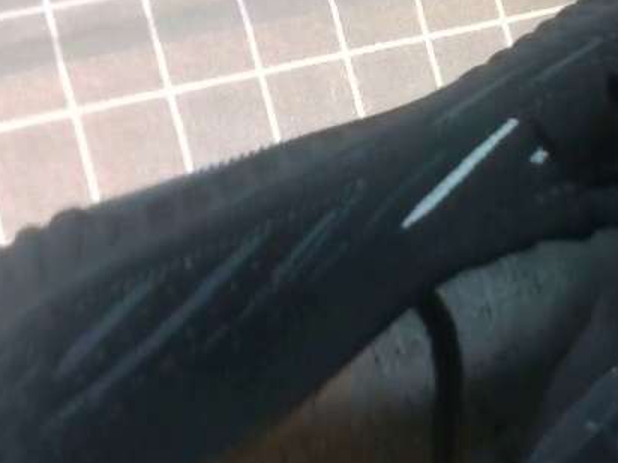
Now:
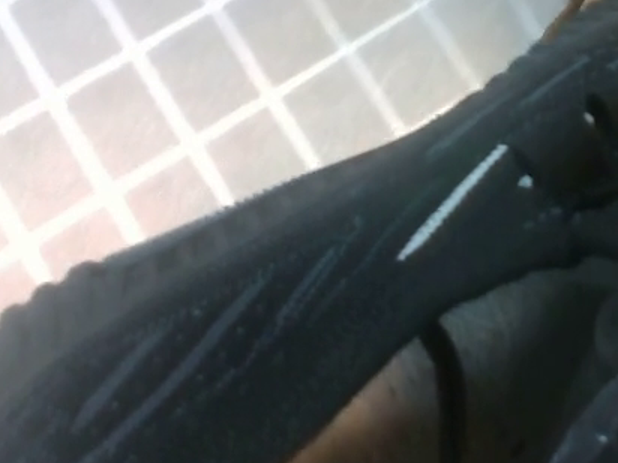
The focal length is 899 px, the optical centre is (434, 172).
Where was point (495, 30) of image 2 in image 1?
out of view
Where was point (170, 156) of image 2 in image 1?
out of view
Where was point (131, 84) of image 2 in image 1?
out of view
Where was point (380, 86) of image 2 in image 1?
out of view
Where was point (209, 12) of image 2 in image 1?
out of view
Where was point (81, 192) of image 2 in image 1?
out of view
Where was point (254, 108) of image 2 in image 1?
out of view
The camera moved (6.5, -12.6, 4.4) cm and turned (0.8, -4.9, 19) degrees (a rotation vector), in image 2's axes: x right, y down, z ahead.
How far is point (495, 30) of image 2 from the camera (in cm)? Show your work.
Same point in image 1: out of view, so can't triangulate
Estimated depth: about 40.4 cm
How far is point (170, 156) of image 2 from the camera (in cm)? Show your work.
Same point in image 1: out of view, so can't triangulate
Estimated depth: about 38.6 cm
